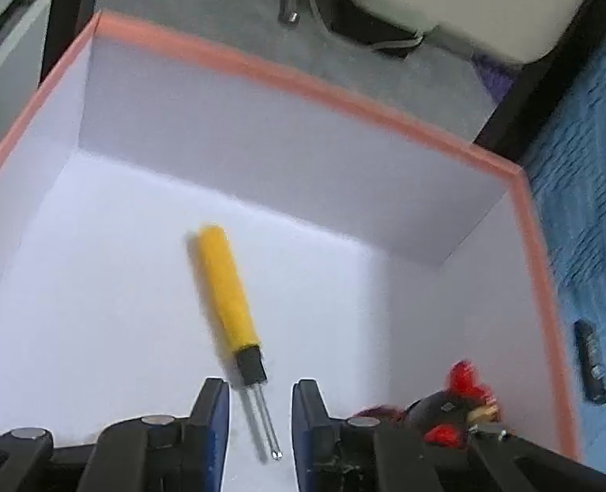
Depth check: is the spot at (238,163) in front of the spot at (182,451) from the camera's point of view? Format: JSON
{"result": false}
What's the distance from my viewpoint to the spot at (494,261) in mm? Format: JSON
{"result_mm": 403}
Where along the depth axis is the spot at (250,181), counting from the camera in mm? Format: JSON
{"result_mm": 429}
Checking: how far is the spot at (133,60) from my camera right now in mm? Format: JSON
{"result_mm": 357}
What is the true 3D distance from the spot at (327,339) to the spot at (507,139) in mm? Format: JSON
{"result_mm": 191}
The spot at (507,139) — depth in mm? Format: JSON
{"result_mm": 405}
